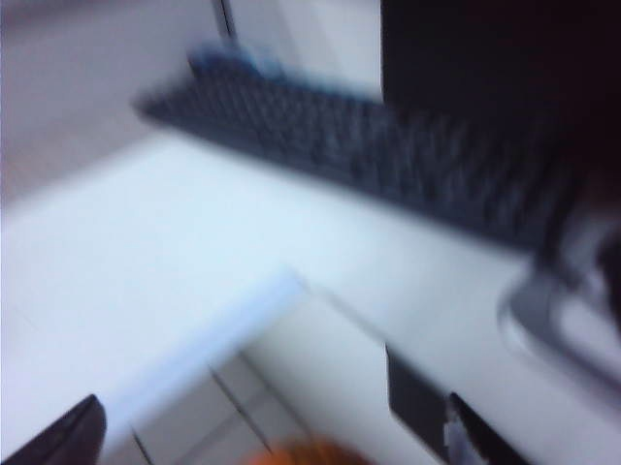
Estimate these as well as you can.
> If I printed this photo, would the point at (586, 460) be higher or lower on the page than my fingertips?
Lower
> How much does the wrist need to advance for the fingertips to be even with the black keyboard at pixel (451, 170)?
Around 24 cm
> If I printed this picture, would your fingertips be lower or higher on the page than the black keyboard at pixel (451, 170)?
Lower
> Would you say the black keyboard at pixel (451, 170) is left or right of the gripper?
Right
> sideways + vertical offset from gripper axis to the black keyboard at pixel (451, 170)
10 cm right, 5 cm down
